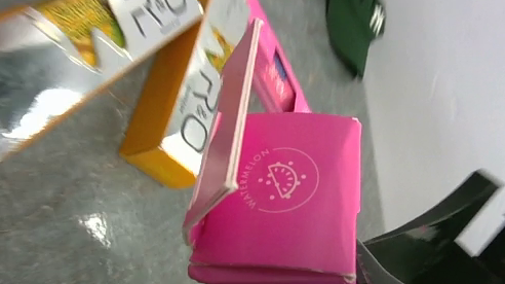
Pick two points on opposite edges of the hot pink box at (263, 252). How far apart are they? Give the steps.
True size ≈ 3.0 cm
Edges: (194, 249), (355, 256)
Size in pixels = √((355 − 194)² + (256 − 249)²) = 161 px
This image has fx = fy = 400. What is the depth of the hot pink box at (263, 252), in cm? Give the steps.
Depth = focal length × true size / size in pixels = 400 × 3.0 / 161 = 7.5 cm
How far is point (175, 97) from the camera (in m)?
0.278
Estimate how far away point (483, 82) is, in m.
0.769
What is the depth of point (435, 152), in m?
0.813
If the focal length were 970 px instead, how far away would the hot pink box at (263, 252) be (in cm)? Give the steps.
Depth = focal length × true size / size in pixels = 970 × 3.0 / 161 = 18.1 cm
